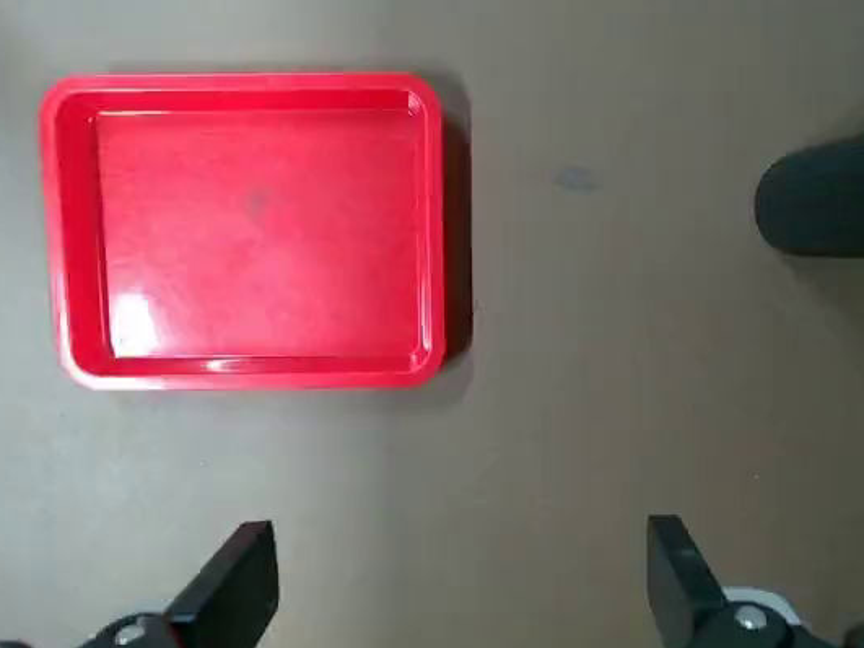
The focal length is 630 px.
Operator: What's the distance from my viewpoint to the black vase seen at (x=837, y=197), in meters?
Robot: 0.434 m
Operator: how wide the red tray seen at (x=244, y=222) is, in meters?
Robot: 0.331 m
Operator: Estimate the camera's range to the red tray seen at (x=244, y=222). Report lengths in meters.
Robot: 0.557 m
